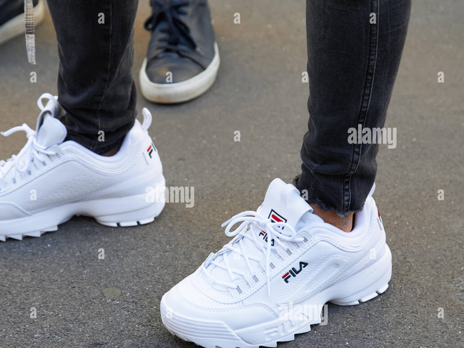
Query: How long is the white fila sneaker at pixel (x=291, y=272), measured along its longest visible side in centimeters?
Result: 27.1 centimeters
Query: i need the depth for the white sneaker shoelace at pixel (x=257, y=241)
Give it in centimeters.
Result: 99.2 centimeters
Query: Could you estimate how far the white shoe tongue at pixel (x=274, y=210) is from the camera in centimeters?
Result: 98.2 centimeters
